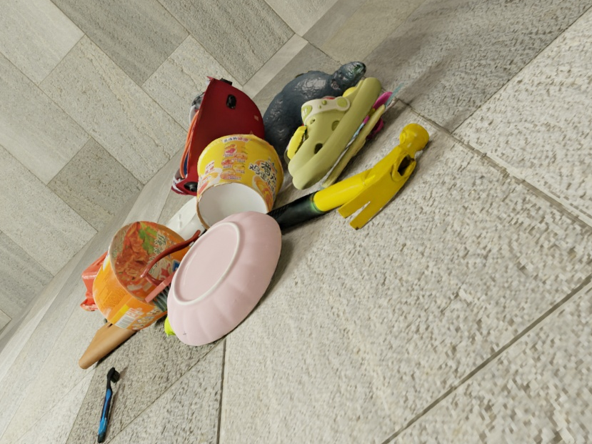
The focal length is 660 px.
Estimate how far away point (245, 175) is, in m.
0.938
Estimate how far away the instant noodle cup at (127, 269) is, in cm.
102.1
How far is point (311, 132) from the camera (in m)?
1.002
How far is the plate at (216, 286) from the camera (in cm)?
82.4
